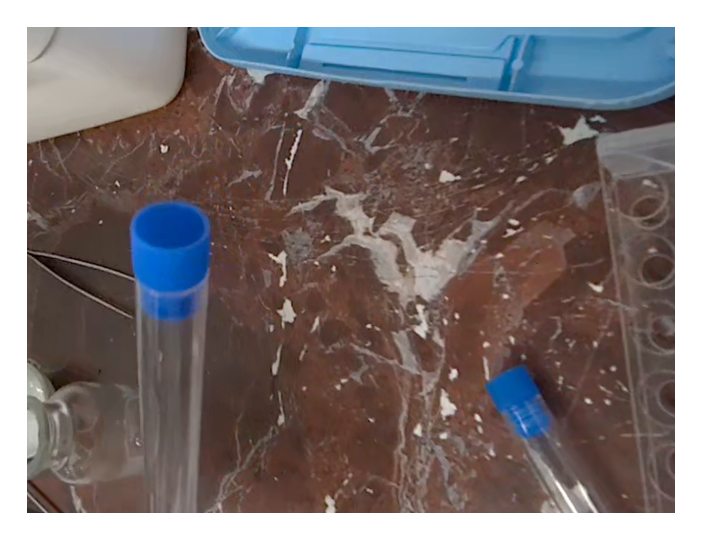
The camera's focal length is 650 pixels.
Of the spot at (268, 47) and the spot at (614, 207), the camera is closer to the spot at (614, 207).
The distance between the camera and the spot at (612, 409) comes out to 25.8cm.
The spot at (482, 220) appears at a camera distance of 28.3cm.
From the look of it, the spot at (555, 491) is 26.2cm from the camera.
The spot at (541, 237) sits 27.3cm from the camera.
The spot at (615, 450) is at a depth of 25.6cm.
